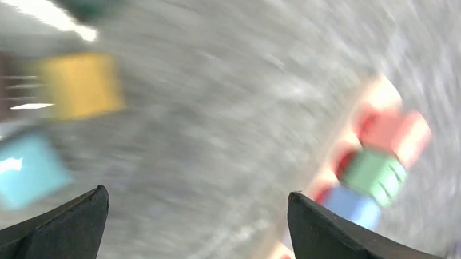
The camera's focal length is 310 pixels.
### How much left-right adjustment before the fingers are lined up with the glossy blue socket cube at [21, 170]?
11.9 cm to the left, more or less.

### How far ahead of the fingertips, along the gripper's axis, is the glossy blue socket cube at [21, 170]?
Looks like 4.2 cm.

